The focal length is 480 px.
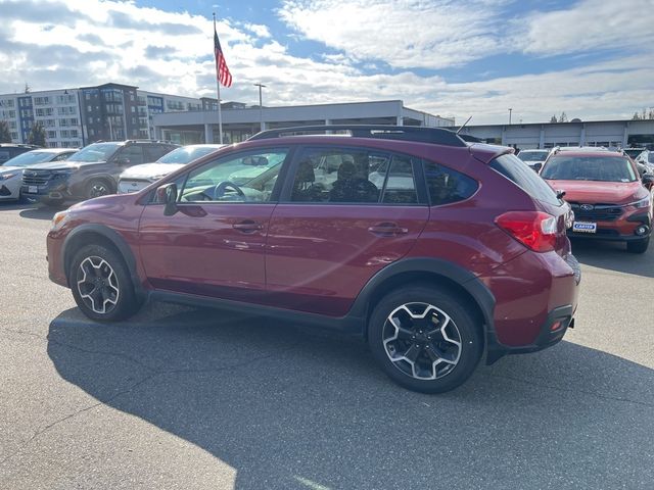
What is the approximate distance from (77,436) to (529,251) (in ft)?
9.65

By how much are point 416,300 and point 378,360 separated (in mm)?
553

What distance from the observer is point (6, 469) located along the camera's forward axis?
2.51 metres

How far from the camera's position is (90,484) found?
240 cm

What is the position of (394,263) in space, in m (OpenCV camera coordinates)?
(0.46, 0.13, 3.26)

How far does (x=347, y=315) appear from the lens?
3494mm

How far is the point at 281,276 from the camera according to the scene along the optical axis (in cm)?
367

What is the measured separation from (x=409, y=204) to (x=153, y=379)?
7.23 feet

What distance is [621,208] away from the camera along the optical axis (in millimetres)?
7254

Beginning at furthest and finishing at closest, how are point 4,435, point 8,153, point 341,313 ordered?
point 8,153
point 341,313
point 4,435

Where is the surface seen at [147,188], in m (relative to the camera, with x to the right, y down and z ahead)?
(-1.60, -0.50, 4.28)

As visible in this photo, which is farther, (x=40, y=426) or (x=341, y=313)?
(x=341, y=313)

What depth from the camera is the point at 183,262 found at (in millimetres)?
4078

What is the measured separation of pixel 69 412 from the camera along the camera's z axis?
3027mm

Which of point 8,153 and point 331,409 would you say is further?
point 8,153

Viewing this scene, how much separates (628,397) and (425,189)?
1.97 metres

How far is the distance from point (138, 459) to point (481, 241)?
2380 mm

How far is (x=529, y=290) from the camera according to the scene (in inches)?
119

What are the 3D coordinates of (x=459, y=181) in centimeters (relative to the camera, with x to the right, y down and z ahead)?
(89, -43, 322)

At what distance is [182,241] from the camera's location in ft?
13.2

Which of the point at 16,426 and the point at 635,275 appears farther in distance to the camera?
the point at 635,275

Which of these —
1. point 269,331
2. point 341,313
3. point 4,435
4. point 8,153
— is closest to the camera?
point 4,435

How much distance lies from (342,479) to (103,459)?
1292 mm
